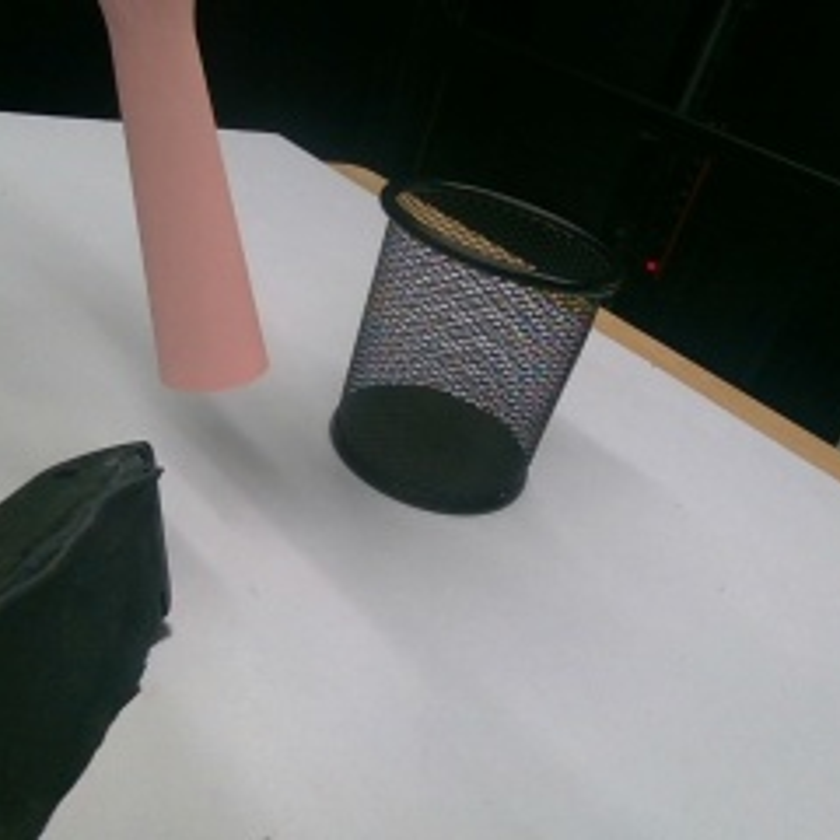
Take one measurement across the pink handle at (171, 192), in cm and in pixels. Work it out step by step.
True size ~ 2.3 cm
Edges: (134, 201), (226, 181)
Size in pixels = sqrt((226 - 134)**2 + (201 - 181)**2) = 94 px
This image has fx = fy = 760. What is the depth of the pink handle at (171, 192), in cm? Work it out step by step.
Depth = focal length * true size / size in pixels = 760 * 2.3 / 94 = 18.6 cm
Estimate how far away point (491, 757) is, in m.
0.20
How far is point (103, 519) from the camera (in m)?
0.07
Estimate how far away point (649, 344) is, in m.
0.56
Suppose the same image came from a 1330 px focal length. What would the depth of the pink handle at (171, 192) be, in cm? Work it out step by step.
Depth = focal length * true size / size in pixels = 1330 * 2.3 / 94 = 32.5 cm
